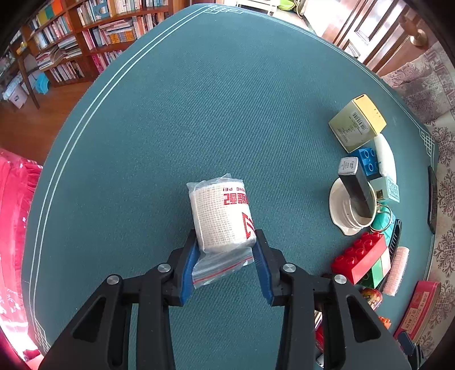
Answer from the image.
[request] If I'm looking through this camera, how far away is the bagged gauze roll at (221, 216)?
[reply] Maybe 0.100 meters.
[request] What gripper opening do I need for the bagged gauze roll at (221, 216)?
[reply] 0.035 meters or so.
